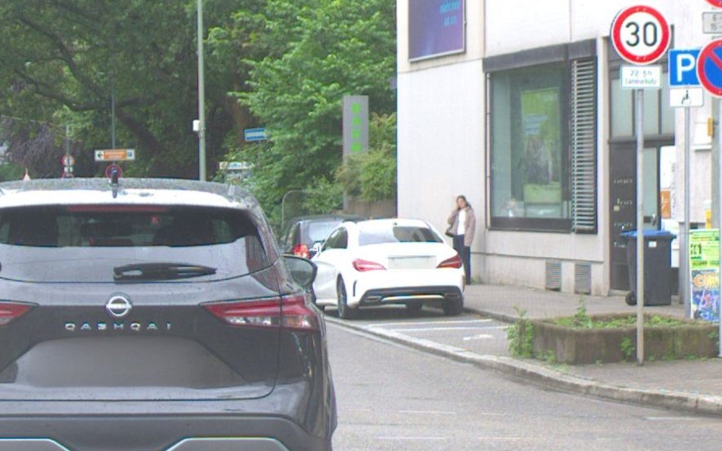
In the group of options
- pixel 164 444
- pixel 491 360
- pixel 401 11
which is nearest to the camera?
pixel 164 444

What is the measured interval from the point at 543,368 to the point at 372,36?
129 ft

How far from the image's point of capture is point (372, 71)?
6764cm

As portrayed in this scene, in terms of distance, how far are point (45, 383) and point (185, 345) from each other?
55 centimetres

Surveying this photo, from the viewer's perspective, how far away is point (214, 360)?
10.6m

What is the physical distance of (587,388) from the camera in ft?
86.3

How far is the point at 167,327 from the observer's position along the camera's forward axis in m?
10.7

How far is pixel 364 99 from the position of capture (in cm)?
6706

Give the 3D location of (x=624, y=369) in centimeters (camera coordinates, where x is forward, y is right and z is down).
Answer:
(2711, 253, 137)

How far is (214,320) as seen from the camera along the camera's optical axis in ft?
35.2

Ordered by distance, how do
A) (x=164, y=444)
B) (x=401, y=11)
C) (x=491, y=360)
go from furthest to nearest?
(x=401, y=11), (x=491, y=360), (x=164, y=444)

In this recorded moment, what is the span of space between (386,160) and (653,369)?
32.0 meters

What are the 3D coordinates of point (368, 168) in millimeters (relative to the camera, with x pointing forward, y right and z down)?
(61015, 168, -1235)

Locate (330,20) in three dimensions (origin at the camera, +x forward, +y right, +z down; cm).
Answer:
(6805, -73, -491)

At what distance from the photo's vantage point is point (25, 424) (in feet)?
35.1

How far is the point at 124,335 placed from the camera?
1072 centimetres

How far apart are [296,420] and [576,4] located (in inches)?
1433

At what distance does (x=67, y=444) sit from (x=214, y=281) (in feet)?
2.74

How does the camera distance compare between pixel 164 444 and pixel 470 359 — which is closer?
pixel 164 444

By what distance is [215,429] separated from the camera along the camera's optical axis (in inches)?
421

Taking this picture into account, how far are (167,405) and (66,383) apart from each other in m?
0.40

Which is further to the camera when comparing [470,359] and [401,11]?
[401,11]

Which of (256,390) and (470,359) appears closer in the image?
(256,390)
